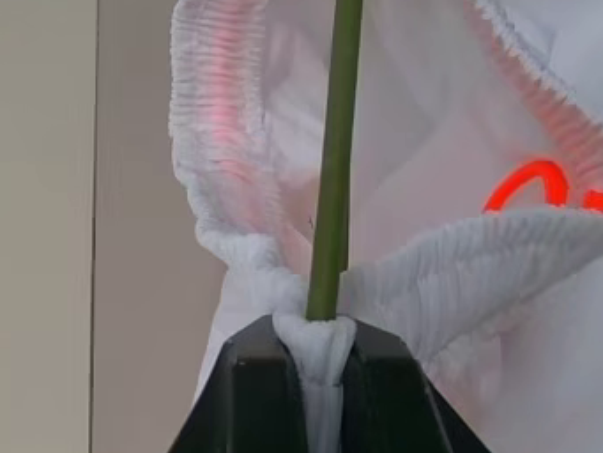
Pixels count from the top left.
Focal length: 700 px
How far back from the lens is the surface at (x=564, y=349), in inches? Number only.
8.6
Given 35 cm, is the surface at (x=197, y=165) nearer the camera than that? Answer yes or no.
yes
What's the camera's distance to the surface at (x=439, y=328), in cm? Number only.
10.6
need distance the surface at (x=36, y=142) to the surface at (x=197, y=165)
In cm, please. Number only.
28.0
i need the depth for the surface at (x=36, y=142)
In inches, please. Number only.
15.4
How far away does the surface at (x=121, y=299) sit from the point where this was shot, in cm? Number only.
31.1
